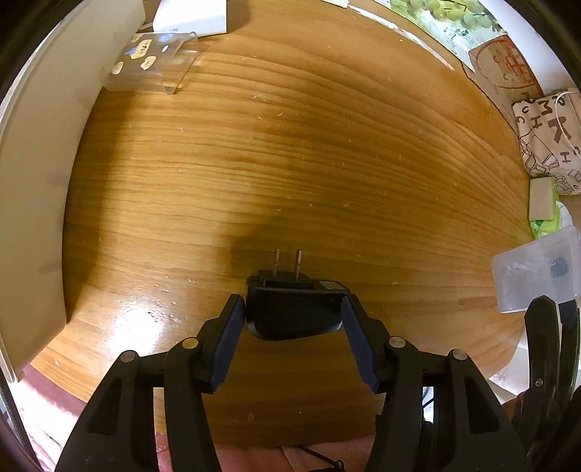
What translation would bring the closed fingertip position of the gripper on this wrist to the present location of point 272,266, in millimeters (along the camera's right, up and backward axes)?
(-11, 21, -5)

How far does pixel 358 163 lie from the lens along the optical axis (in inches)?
5.59

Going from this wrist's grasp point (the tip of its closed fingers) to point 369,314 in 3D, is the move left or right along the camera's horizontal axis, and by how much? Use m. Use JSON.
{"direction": "right", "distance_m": 0.059}

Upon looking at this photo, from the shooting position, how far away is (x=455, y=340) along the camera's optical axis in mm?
188

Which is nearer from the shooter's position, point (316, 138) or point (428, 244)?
point (316, 138)

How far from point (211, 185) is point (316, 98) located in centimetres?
9.3

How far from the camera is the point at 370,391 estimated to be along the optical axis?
16.5 cm

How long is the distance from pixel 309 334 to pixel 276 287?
33 mm

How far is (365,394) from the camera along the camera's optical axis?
0.538ft

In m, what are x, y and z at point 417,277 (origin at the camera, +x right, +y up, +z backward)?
(0.104, -0.028, -0.162)

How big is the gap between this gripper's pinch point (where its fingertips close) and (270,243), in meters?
0.037

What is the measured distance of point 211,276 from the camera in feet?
0.421

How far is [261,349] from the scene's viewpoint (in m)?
0.139

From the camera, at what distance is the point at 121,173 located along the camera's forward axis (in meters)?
0.109

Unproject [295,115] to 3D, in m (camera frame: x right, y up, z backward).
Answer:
(0.003, 0.084, -0.130)

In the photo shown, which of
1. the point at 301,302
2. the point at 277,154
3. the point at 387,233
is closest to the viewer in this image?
the point at 301,302

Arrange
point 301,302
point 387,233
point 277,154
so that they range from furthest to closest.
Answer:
point 387,233 → point 277,154 → point 301,302

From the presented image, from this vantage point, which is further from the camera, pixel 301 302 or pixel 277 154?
pixel 277 154

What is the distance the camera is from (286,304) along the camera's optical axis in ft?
0.355

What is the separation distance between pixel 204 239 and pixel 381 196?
0.400 feet

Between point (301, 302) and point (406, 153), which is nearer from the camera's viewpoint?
point (301, 302)

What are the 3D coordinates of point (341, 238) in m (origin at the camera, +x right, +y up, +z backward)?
(0.033, 0.003, -0.144)

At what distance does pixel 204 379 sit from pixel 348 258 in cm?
11.5

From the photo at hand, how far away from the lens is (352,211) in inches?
5.66

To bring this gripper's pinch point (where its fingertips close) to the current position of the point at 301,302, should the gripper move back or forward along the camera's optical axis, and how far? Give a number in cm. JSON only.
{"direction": "back", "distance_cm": 2.1}

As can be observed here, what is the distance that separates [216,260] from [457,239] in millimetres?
209

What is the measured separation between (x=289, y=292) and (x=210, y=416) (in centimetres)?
14.0
